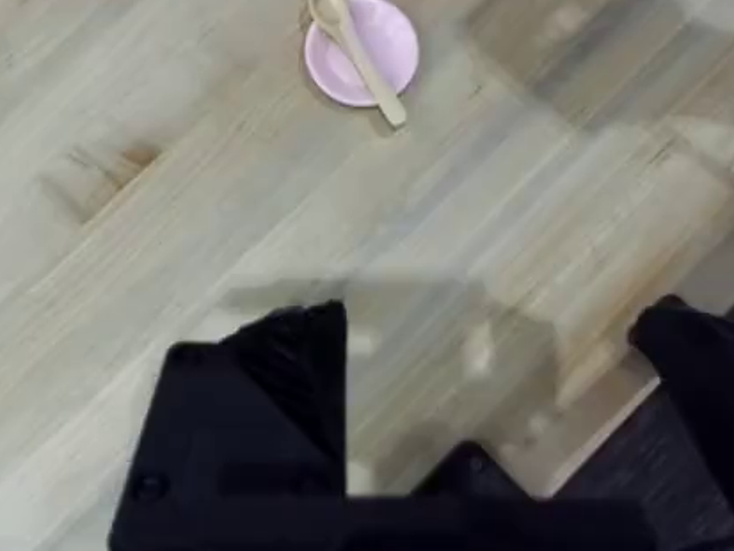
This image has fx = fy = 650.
| point (576, 135) z distance from camera | 47 cm |
| the plate at (390, 38) depth value | 46 cm |
| the spoon at (358, 54) camera range | 45 cm |
| point (322, 262) distance to camera | 45 cm |
| point (365, 187)–the plate at (390, 38) distance | 11 cm |
| distance the spoon at (358, 54) to point (322, 262) | 15 cm |
| depth separation point (644, 29) to point (688, 511) | 72 cm |
| d(point (217, 48), point (688, 511)) | 118 cm |
